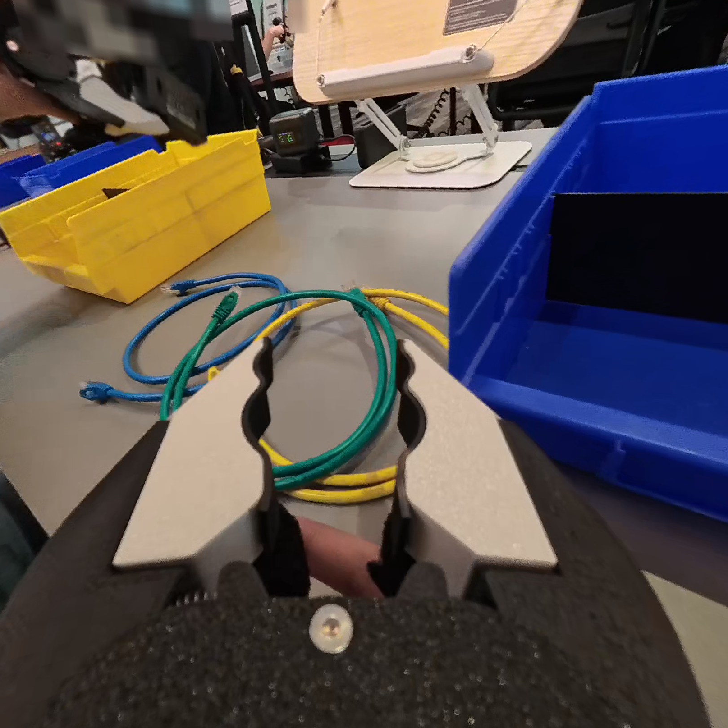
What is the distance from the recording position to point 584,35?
142.2 cm

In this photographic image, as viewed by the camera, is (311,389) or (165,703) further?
(311,389)

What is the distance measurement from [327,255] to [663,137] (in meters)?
0.291

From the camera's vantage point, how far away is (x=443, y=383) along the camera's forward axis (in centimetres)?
10.8

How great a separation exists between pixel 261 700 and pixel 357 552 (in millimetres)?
131

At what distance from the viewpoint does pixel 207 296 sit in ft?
1.272

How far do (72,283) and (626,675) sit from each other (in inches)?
21.03

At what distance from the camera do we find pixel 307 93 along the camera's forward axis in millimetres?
499

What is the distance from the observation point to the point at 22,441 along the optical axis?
26.4 centimetres

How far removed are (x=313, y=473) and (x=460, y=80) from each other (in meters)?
0.419

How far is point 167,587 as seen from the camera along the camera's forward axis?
2.13 inches

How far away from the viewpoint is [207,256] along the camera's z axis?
1.550 feet

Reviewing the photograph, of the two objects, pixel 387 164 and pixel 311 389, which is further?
pixel 387 164

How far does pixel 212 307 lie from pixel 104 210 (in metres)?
0.144

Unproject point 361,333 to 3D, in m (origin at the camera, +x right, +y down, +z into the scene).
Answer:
(-0.004, -0.023, 0.292)

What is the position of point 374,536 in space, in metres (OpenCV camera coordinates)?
(0.004, 0.084, 0.172)

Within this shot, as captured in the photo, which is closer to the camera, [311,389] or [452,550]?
[452,550]

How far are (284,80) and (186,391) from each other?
10.172ft

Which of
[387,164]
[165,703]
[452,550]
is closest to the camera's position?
[165,703]

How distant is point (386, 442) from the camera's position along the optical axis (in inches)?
8.32

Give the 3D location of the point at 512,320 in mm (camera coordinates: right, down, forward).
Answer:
(83, -23, 214)

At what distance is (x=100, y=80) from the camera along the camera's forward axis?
0.348 metres

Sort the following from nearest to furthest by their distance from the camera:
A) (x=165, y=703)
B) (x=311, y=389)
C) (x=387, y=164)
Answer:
(x=165, y=703) < (x=311, y=389) < (x=387, y=164)
